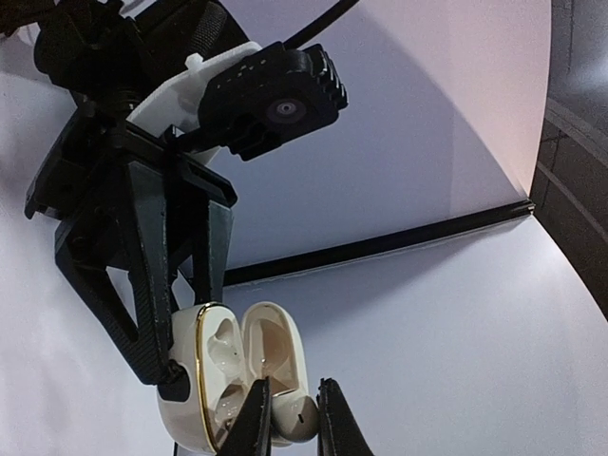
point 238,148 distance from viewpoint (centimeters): 13
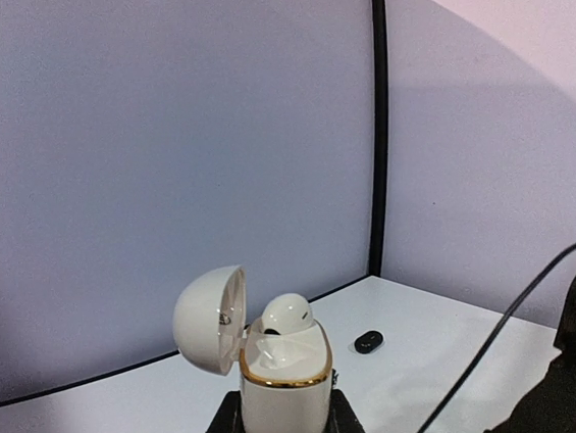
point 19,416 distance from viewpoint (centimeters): 37
